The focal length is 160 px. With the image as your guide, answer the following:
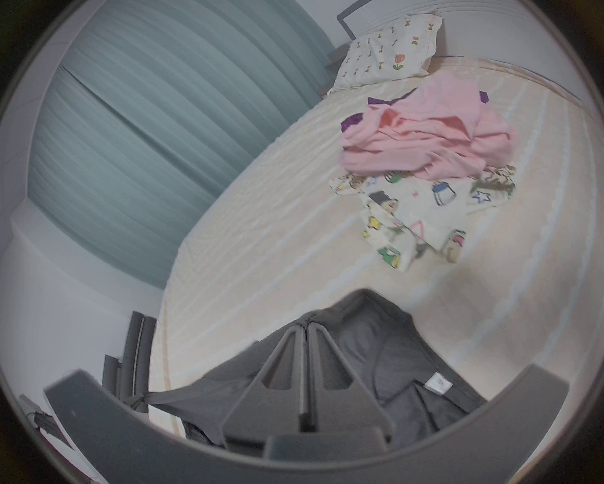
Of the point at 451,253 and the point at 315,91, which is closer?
the point at 451,253

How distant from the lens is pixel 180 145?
991 mm

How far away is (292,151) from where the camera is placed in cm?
61.0

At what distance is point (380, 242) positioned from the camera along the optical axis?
0.206 metres

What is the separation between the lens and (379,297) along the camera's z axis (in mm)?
169

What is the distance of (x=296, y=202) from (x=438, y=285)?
0.327m

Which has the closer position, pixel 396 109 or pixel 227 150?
pixel 396 109

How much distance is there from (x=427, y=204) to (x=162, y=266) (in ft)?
7.887

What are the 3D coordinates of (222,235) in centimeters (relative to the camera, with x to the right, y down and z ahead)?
(-31.2, -2.7, 60.3)

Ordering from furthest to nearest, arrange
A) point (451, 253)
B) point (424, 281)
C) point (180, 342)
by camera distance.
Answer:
point (180, 342), point (424, 281), point (451, 253)

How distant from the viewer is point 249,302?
1.023 ft

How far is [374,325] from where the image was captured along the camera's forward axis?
0.150 m

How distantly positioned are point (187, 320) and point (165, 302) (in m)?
0.489

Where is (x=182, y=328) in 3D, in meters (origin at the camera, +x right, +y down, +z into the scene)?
(-0.427, 0.306, 0.458)

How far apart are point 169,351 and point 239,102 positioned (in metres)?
1.553

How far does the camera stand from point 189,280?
0.621 metres

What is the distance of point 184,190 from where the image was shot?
122.3cm

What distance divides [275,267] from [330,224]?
135mm

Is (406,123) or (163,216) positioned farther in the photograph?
(163,216)

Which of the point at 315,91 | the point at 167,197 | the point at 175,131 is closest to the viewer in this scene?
the point at 175,131

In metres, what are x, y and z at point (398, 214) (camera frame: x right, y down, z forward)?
(0.110, -0.031, 0.167)

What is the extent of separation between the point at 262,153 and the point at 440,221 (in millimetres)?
1052

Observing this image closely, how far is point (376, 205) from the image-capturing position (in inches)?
7.95
